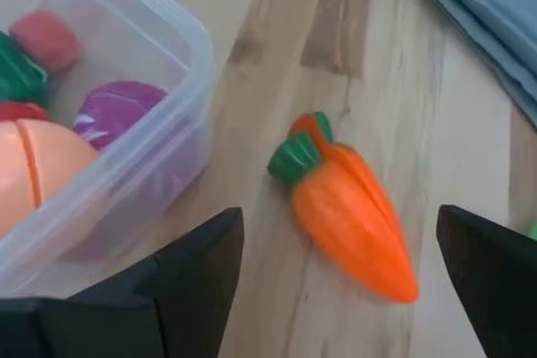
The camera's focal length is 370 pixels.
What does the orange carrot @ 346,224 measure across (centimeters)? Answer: ~3.1 centimeters.
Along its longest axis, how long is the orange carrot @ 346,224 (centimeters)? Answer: ~8.9 centimeters.
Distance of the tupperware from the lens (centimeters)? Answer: ~12.1 centimeters.
